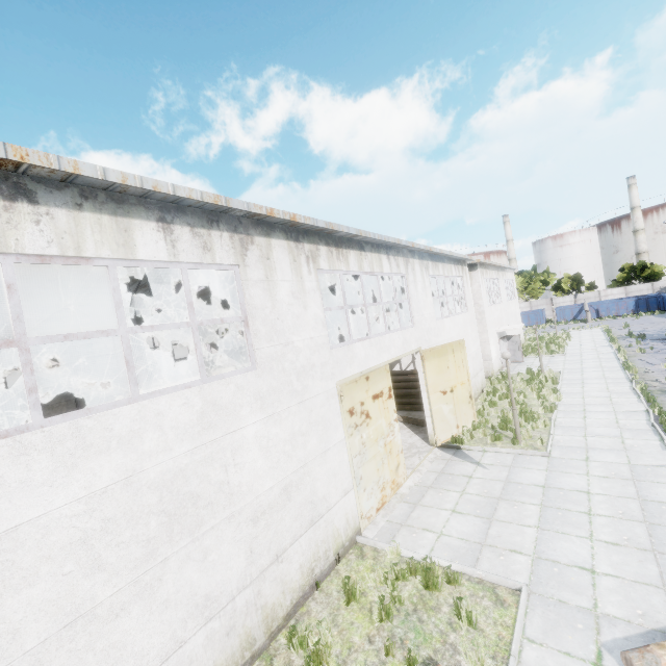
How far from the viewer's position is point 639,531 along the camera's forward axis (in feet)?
23.7

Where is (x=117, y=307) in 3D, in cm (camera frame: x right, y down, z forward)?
(-310, -37, 477)

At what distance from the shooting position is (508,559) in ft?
23.2

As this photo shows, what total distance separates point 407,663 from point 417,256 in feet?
40.9

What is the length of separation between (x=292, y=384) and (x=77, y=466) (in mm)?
3949

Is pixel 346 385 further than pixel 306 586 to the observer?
Yes

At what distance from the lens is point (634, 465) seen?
31.9 ft

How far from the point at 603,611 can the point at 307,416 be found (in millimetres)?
6168

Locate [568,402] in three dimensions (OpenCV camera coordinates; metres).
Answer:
(11.21, 3.29, 15.84)

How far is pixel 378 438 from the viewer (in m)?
9.78

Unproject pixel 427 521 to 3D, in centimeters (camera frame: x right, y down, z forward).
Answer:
(248, 497, 877)

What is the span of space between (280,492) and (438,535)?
14.2 feet

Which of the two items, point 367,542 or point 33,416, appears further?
point 367,542

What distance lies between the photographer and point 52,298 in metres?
13.5

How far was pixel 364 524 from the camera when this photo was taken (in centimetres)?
874

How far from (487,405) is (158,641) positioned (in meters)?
15.6

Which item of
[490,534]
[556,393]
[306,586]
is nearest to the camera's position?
[306,586]

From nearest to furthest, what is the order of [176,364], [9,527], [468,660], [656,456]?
[9,527] → [468,660] → [656,456] → [176,364]

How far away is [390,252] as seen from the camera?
39.5 feet

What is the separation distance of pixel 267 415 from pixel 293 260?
357 centimetres

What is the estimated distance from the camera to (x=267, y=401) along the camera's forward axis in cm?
670

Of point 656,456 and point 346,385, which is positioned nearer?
point 346,385

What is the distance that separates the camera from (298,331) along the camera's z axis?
7.65 m
